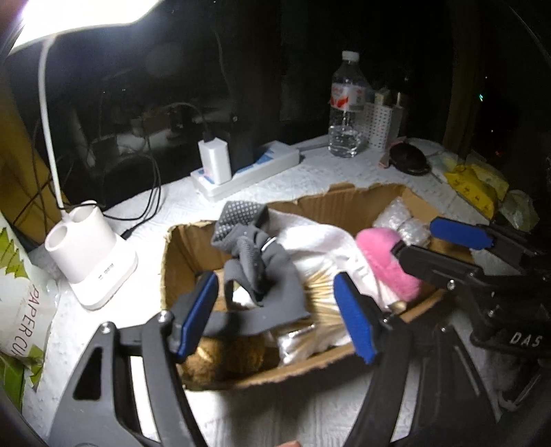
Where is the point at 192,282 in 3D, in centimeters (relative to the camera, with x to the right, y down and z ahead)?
(-7.7, 5.7, 18.4)

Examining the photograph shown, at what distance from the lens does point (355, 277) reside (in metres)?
0.155

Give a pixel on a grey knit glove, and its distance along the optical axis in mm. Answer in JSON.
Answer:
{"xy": [262, 268], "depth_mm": 145}

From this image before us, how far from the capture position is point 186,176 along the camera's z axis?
0.338 meters

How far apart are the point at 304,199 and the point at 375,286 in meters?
0.098

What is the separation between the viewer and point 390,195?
8.70 inches

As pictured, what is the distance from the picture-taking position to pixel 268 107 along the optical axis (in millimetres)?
407

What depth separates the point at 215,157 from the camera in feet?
0.880

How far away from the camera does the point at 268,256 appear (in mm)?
153

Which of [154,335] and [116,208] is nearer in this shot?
[154,335]

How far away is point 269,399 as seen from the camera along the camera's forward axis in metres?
0.120

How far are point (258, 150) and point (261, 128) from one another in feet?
0.294

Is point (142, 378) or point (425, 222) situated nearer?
point (142, 378)

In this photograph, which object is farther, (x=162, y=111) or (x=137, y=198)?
(x=137, y=198)

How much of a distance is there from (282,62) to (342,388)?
1.721 feet

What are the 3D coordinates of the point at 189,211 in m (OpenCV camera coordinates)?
(-0.122, -0.015, 0.287)

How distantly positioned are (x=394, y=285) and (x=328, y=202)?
0.327 feet

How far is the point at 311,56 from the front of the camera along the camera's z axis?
37.3 centimetres
